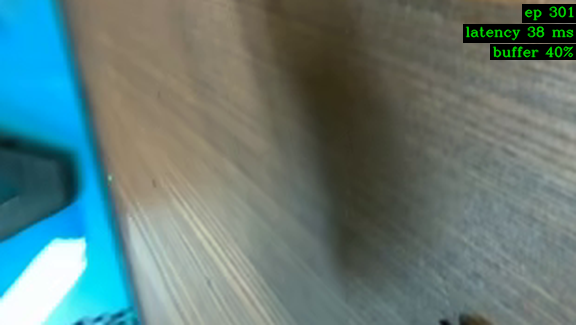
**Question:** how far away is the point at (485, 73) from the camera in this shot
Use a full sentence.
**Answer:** The camera is separated from the point at (485, 73) by 10.7 centimetres.

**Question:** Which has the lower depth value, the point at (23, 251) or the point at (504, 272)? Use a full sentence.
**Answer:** Between the point at (23, 251) and the point at (504, 272), the one closer to the camera is the point at (504, 272).

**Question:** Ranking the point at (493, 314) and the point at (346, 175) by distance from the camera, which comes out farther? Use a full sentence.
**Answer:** Between the point at (346, 175) and the point at (493, 314), the one that lies farther from the camera is the point at (346, 175).

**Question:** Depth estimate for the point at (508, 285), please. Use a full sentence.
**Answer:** The camera sees the point at (508, 285) at a depth of 11.1 centimetres.

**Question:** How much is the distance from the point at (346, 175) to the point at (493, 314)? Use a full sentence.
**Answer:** Between the point at (346, 175) and the point at (493, 314), the distance is 5.9 centimetres.

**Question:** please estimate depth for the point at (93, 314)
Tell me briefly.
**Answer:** The depth of the point at (93, 314) is 19.1 centimetres.

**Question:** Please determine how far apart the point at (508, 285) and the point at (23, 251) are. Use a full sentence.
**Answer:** Measured point to point, the point at (508, 285) and the point at (23, 251) are 14.4 centimetres apart.

